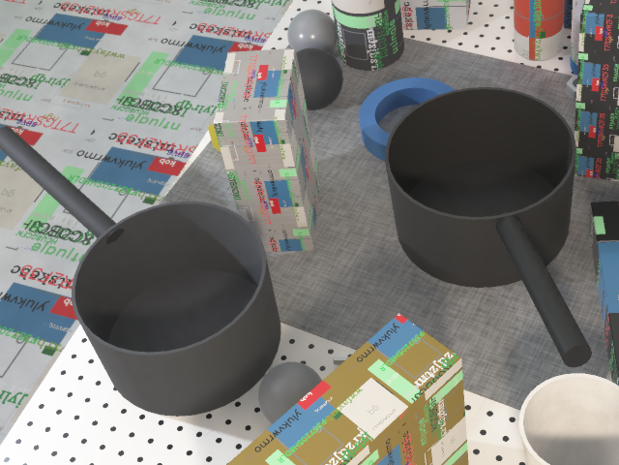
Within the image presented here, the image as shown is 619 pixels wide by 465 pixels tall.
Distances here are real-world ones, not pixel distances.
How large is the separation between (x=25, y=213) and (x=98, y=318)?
4.488 feet

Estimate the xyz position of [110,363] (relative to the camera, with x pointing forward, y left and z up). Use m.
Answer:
(0.920, 0.167, -0.110)

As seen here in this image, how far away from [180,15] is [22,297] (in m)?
0.891

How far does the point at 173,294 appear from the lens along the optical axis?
40.91 inches

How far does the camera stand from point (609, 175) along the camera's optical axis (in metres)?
1.058

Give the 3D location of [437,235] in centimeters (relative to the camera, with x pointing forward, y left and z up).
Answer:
(96.1, -11.3, -0.3)

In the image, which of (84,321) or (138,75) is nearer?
(84,321)

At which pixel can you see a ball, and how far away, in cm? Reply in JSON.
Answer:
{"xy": [311, 31], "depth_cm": 120.7}

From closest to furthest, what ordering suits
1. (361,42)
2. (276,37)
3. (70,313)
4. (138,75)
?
(361,42) → (276,37) → (70,313) → (138,75)

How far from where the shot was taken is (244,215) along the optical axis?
1026 mm

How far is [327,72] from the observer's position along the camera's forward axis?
3.763 ft

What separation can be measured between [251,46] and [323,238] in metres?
1.569

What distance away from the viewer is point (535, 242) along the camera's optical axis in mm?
965

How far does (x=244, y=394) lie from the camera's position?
3.141ft

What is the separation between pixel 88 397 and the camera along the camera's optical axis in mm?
979

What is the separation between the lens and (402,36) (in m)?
1.218

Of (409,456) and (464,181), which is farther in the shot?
(464,181)

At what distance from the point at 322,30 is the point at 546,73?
0.818 ft
